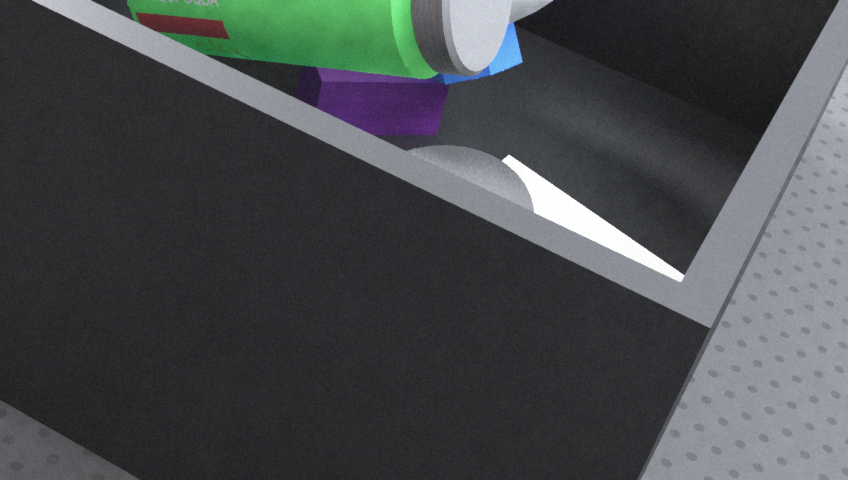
| the surface at x=118, y=170 to the surface at x=53, y=77 dist | 3.2 cm |
| camera-to-surface at x=769, y=239 distance | 66.7 cm |
| distance from camera to the surface at x=346, y=237 | 37.2 cm |
| camera range to the surface at x=53, y=77 | 39.1 cm |
